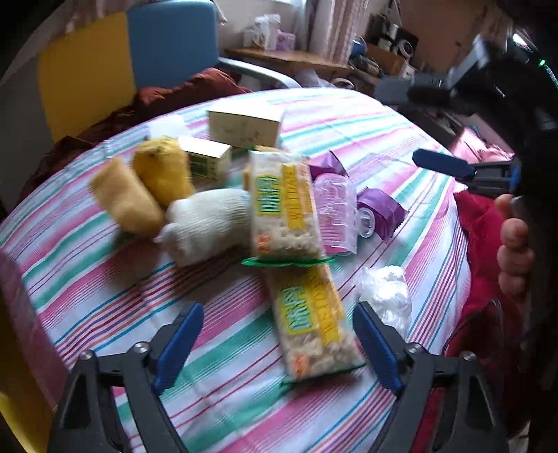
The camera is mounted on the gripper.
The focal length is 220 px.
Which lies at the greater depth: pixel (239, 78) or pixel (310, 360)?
Between pixel (310, 360) and pixel (239, 78), the one that lies farther from the camera is pixel (239, 78).
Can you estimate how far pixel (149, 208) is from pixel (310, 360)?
The distance from pixel (310, 360) to pixel (149, 208) is 16.0 centimeters.
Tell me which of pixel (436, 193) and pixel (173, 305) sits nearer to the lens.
Pixel (436, 193) and pixel (173, 305) differ in depth, and the closer of them is pixel (173, 305).
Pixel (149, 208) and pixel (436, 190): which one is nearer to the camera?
In this photo, of pixel (149, 208) and pixel (436, 190), the one closer to the camera is pixel (149, 208).
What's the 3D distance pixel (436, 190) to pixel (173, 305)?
Pixel (436, 190) and pixel (173, 305) sit about 40.9 centimeters from each other.
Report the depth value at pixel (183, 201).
From the lens, pixel (183, 201) is about 15.0 centimeters away.
